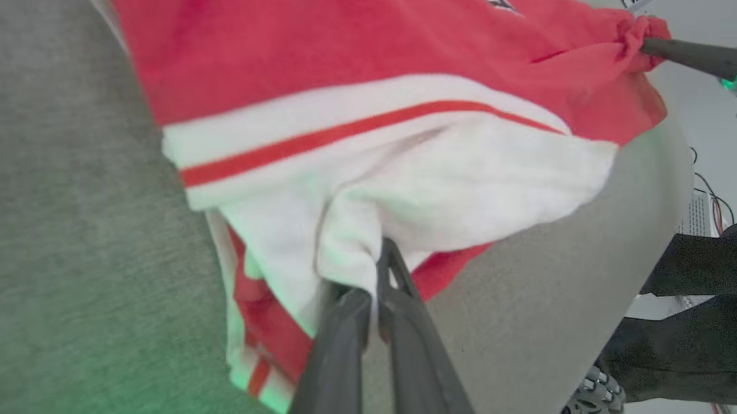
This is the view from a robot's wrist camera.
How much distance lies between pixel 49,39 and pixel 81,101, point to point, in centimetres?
Just about 2.3 centimetres.
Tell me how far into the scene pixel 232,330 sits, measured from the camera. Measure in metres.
About 0.099 metres from the camera.
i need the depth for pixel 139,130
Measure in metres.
Close to 0.100 metres.
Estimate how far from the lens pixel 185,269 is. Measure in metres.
I'd say 0.097 metres.
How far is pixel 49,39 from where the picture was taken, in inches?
Approximately 3.8 inches.
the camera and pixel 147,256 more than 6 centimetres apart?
yes
